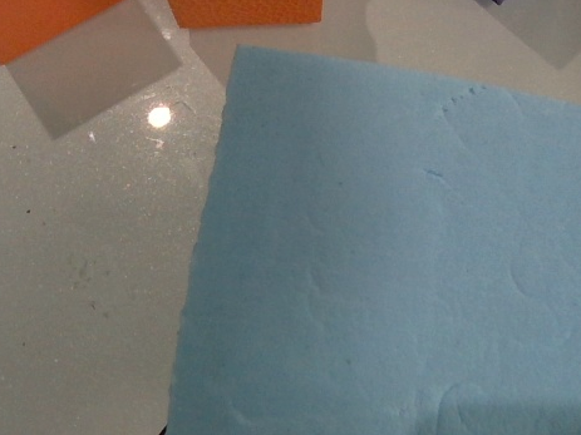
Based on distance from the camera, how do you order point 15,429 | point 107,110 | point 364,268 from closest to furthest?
point 364,268 → point 15,429 → point 107,110

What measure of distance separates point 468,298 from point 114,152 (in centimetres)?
17.1

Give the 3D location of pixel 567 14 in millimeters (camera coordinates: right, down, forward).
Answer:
(123, -90, 212)

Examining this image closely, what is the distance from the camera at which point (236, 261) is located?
6.3cm

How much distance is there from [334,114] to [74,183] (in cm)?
15.9

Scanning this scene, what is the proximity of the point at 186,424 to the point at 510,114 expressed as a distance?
0.058m

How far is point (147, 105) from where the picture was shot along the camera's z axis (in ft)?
0.673

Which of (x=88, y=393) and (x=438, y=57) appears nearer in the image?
(x=88, y=393)

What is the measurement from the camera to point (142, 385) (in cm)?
18.2

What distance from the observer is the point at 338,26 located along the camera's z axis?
21.0 cm

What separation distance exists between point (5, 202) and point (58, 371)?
6.8 centimetres

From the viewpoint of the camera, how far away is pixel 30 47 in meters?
0.207

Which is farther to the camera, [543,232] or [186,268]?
[186,268]

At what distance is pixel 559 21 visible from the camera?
0.211 meters

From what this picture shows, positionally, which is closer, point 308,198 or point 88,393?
point 308,198

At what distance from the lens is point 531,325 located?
0.201ft

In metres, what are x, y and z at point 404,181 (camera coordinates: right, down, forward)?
(0.015, -0.005, 0.065)

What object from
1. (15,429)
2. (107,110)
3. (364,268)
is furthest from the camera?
(107,110)

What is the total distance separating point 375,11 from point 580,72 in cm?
9.2

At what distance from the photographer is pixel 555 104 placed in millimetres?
68

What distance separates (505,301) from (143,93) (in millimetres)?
179

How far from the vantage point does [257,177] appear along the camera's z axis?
6.5 centimetres

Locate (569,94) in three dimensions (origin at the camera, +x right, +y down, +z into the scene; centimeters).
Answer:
(11.8, -5.2, 20.3)
